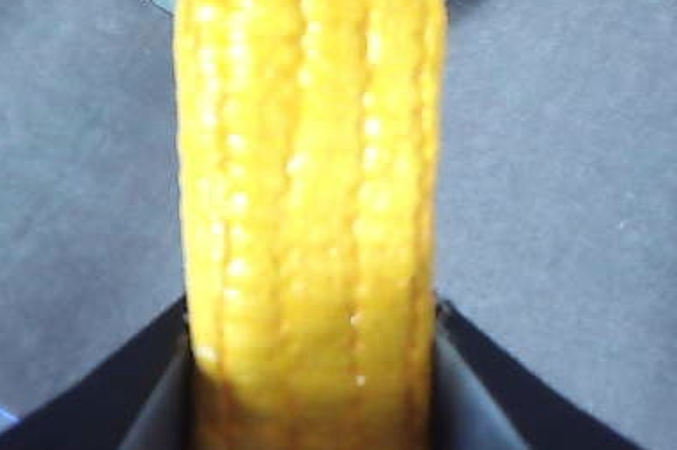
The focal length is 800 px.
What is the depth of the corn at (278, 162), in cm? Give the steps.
Real size ≈ 3.2 cm
Edges: (179, 162), (436, 162)
Size in the image = 436 - 179 = 257 px
Distance = focal length * real size / size in the image = 800 * 3.2 / 257 = 10.0 cm
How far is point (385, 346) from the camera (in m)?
0.10
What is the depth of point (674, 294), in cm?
35.9
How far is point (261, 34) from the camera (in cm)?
9.5
